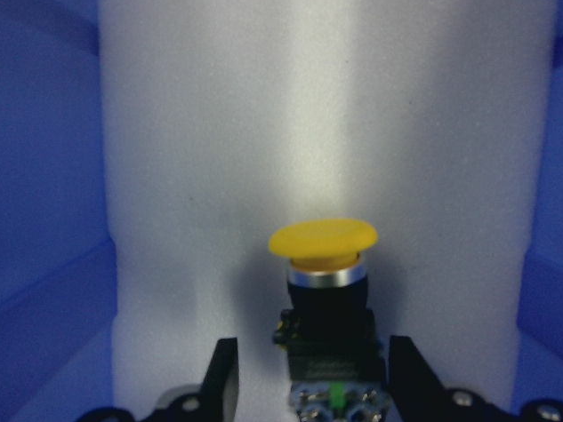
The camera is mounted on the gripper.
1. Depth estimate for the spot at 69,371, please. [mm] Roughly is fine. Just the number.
141
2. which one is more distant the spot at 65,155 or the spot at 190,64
spot at 190,64
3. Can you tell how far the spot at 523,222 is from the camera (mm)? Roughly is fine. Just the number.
171
